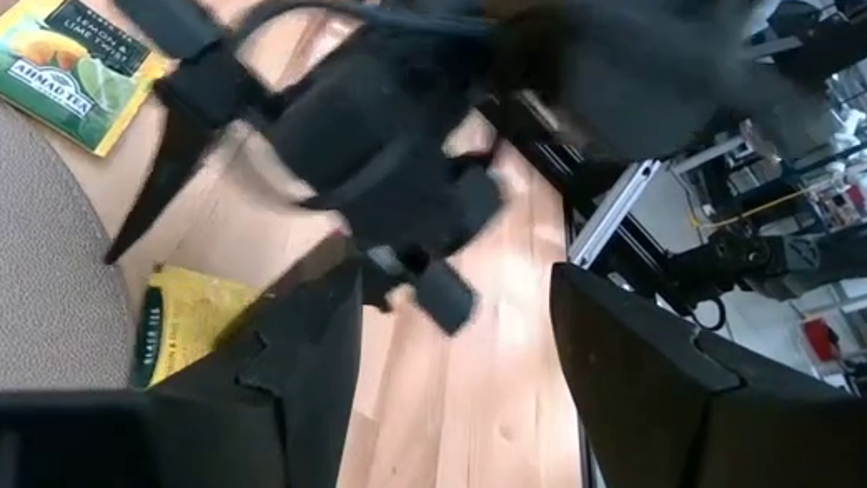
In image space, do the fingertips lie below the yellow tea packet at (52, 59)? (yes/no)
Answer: Yes.
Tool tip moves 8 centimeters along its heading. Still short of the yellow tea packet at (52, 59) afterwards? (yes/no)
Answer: yes
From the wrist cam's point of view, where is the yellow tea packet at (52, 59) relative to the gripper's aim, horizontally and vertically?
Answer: Move 17.3 centimeters to the left and 3.1 centimeters up to align with the yellow tea packet at (52, 59).
